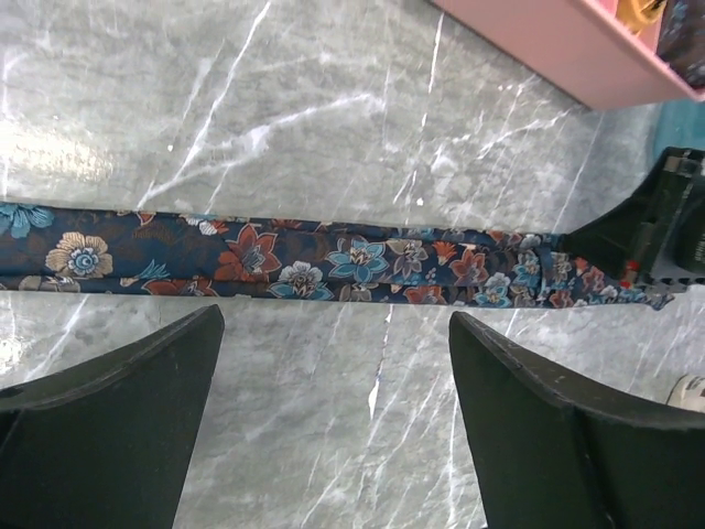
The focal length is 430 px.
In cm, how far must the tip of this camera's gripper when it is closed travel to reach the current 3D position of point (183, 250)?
10.5

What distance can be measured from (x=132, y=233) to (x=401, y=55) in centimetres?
20.3

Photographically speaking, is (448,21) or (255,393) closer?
(255,393)

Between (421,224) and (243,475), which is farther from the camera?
(421,224)

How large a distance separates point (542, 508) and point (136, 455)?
83mm

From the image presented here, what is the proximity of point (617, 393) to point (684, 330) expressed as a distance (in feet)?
1.962

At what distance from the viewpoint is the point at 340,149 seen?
268mm

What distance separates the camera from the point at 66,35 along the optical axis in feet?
0.629

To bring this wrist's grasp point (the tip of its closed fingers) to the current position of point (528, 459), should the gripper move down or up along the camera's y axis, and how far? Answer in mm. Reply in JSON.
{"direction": "down", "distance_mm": 20}

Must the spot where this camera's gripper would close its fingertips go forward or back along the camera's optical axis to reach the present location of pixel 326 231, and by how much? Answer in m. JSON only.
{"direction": "forward", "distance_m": 0.107}

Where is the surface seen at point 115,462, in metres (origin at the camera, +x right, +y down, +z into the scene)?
(-0.047, 0.038, 0.084)

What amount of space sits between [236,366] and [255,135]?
131 mm

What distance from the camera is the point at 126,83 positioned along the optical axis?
205 millimetres

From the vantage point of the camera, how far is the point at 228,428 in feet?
0.807

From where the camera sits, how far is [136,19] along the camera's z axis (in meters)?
0.205

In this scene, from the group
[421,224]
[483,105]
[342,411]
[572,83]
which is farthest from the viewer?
[572,83]

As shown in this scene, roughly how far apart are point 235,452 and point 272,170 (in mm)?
165

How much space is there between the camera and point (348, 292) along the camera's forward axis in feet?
0.884

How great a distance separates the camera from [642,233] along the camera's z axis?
296 mm

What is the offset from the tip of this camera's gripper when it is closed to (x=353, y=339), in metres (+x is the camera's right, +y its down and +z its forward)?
(0.007, 0.030, 0.135)

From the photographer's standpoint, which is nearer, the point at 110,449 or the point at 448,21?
the point at 110,449

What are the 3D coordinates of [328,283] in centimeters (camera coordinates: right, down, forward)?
(-1.3, 1.0, 25.8)

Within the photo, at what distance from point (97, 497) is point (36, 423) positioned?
0.025 meters

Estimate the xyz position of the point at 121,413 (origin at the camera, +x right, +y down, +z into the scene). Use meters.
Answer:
(-0.046, 0.029, 0.086)

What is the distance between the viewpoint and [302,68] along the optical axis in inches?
9.87

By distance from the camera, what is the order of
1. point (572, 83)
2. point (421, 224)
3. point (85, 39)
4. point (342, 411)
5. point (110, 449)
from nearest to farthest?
1. point (110, 449)
2. point (85, 39)
3. point (342, 411)
4. point (421, 224)
5. point (572, 83)

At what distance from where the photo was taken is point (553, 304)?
0.374 meters
